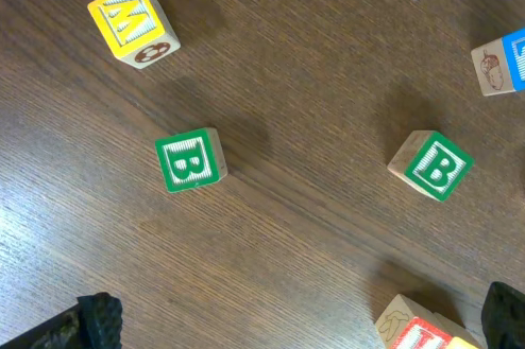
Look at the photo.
Would pushing the red-faced cube located at [415, 337] toward the gripper mean moving it leftward in the camera's view?
Yes.
Sorting the image centre and the red-faced cube located at [415, 337] by x descending, which comes first, the centre or the object?
The object.
